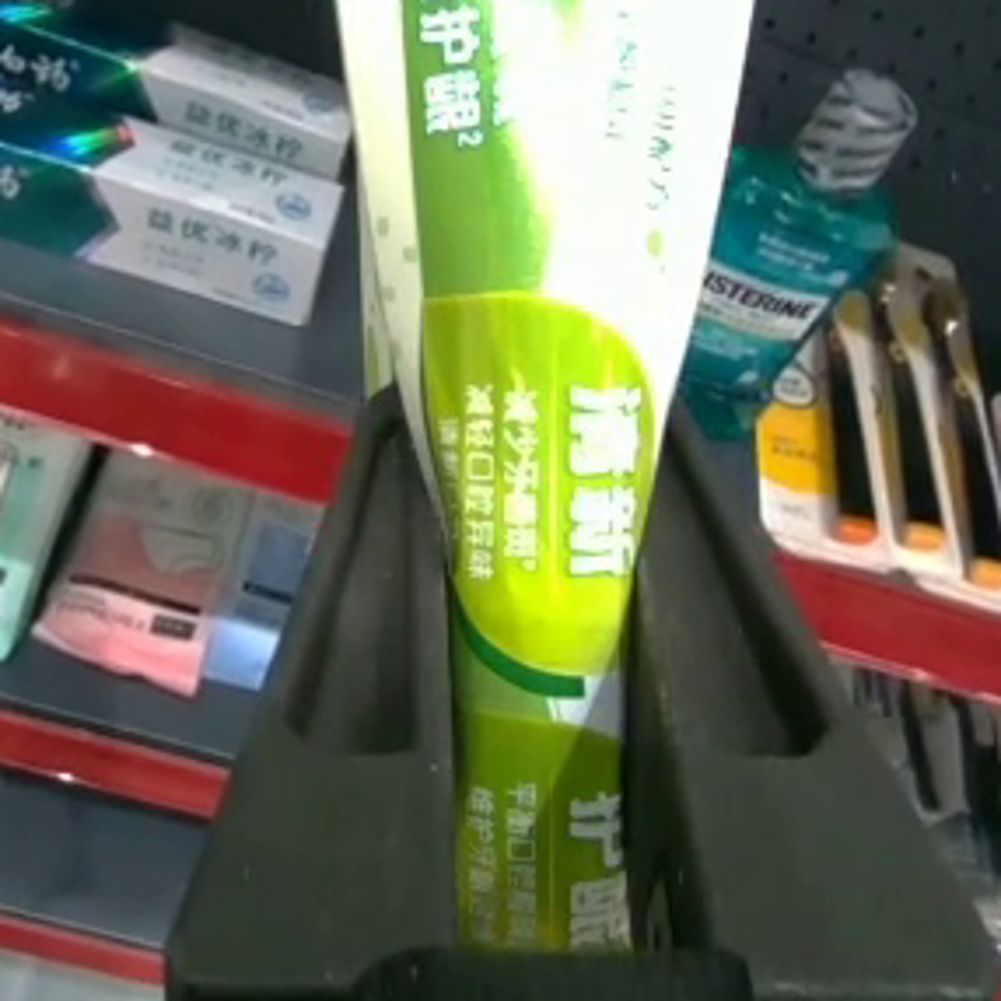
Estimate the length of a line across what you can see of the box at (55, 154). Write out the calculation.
Actual span ≈ 5.9 cm
Opposite edges: (28, 242), (73, 102)
Span in the image = √((73 − 28)² + (242 − 102)²) = 147 px
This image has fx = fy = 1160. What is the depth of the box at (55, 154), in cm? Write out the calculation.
Distance from the camera = focal length × actual span / span in the image = 1160 × 5.9 / 147 = 46.6 cm
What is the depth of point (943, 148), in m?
0.67
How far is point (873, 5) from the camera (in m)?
0.62
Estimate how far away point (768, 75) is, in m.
0.66
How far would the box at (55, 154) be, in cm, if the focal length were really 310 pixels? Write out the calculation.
Distance from the camera = focal length × actual span / span in the image = 310 × 5.9 / 147 = 12.4 cm
